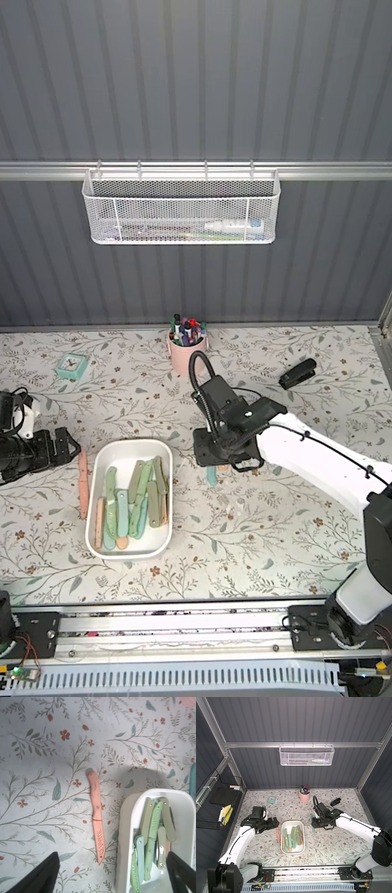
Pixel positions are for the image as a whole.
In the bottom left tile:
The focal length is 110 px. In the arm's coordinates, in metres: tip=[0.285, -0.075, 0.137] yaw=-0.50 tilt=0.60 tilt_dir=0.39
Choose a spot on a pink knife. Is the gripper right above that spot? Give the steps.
Pink knife: at (97, 819)
Going straight down, the gripper lands at: (86, 821)
Error right in the image ≈ 0.020 m
Error up in the image ≈ 0.004 m
Image right, in the arm's axes = (cos(yaw), sin(yaw)) = (cos(-0.50), sin(-0.50)) = (0.878, -0.479)
Image up, in the arm's axes = (-sin(yaw), cos(yaw)) = (0.479, 0.878)
Move = error right × image right + error up × image up = 0.020 × (0.878, -0.479) + 0.004 × (0.479, 0.878) = (0.019, -0.006) m
Target = tip + move = (0.285, -0.075) + (0.019, -0.006) = (0.304, -0.081) m
Length of the move = √(0.019² + (-0.006)²) = 0.01992 m
Lined up (within 0.02 m)? 0.01992 < 0.02, so yes
